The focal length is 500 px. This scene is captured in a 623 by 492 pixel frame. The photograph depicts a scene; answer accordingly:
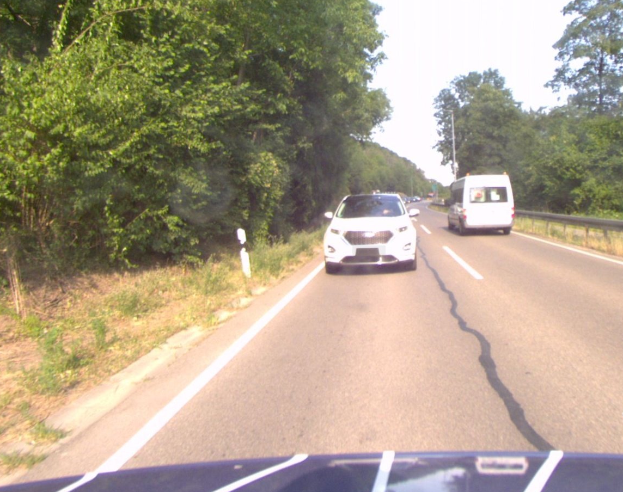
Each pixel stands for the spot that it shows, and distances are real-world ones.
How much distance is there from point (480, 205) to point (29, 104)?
12191 millimetres

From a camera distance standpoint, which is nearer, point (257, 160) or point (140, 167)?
point (140, 167)

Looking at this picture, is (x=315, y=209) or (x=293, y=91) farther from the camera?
(x=315, y=209)

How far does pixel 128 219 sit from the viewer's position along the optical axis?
904 cm

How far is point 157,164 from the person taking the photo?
29.4ft

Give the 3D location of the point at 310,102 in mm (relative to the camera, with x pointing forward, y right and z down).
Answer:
(18520, 77, -5411)

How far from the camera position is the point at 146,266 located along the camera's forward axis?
1015cm

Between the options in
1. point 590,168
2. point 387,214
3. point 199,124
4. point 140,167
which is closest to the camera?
point 140,167

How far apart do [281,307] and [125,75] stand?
161 inches

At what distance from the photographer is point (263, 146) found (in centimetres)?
1506

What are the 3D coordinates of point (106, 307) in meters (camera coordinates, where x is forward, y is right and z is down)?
(6.66, -2.44, 0.72)

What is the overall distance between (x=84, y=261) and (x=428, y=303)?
214 inches

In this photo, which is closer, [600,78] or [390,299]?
[390,299]

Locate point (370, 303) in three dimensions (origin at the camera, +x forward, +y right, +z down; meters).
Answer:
(7.90, 0.98, 0.91)

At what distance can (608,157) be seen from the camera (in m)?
23.2

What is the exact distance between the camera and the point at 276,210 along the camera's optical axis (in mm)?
15726

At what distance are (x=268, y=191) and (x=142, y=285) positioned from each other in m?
5.96

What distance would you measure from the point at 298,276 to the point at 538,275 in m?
5.14

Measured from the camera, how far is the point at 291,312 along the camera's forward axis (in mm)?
7777

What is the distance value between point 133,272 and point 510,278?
7.09m

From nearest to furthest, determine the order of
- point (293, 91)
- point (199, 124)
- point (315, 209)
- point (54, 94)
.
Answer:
point (54, 94), point (199, 124), point (293, 91), point (315, 209)

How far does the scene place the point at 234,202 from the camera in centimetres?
1284

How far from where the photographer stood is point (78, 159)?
7.41m
